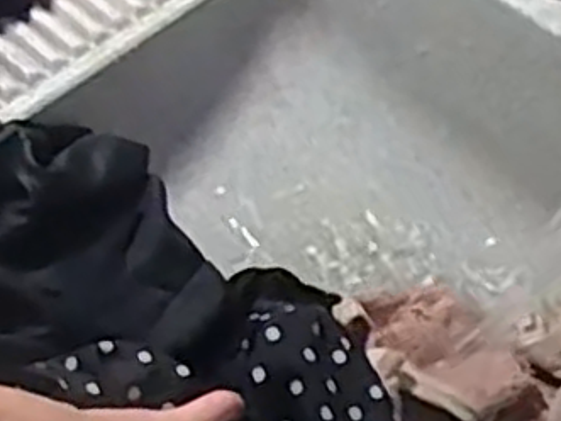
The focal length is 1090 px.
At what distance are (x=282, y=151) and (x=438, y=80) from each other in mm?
124

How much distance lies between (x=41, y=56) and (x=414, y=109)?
25.9 centimetres

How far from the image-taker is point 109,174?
0.641 metres

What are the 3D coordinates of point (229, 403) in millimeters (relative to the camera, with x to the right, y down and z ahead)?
(-26, 99, 566)

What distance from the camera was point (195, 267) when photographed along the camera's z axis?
65.6 centimetres

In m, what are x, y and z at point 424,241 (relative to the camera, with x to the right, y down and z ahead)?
(0.100, 0.021, 0.769)

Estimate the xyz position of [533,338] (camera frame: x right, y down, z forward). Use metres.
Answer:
(0.161, 0.082, 0.719)

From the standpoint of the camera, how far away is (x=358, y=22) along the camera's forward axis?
74.3cm

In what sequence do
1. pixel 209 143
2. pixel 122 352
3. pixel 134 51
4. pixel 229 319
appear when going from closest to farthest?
pixel 122 352 < pixel 229 319 < pixel 134 51 < pixel 209 143

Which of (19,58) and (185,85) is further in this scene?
(185,85)

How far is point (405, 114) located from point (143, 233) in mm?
223

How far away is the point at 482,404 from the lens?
2.230 feet

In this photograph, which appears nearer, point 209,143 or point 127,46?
point 127,46

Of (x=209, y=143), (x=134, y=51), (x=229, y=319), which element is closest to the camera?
(x=229, y=319)

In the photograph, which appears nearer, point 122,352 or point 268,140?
point 122,352

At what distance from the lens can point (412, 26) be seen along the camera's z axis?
0.717m

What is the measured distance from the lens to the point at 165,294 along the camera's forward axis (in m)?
0.630

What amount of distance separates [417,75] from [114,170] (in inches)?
8.88

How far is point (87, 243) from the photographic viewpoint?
0.615m

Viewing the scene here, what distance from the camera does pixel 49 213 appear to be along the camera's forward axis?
602 millimetres

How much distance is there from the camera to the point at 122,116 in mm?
705

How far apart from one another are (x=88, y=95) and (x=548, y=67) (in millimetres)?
282

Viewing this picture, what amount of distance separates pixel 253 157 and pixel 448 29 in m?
0.168
